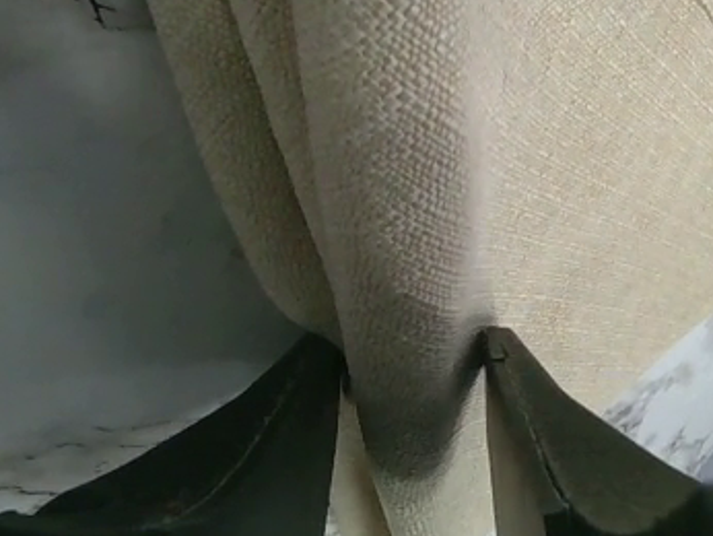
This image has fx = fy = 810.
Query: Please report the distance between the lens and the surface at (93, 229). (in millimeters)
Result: 110 millimeters
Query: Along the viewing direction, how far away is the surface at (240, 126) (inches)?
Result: 4.2 inches
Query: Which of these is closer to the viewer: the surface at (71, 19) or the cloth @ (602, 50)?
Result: The surface at (71, 19)
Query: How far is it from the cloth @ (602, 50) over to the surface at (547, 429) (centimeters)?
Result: 8.1 centimeters
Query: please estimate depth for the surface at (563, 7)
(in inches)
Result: 5.2 inches
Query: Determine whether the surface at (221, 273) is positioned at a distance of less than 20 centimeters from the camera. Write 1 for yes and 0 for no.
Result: 1
